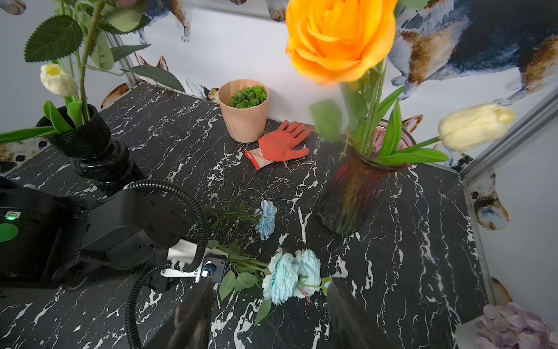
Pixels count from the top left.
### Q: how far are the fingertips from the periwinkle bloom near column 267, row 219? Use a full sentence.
Right now, the periwinkle bloom near column 267, row 219 is 11.6 in from the gripper tips.

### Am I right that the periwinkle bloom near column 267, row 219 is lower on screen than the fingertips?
No.

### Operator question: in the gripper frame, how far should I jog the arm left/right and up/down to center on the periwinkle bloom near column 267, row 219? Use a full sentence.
The gripper should go 0.4 in to the left and 6.2 in down.

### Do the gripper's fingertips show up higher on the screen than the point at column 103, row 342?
Yes.

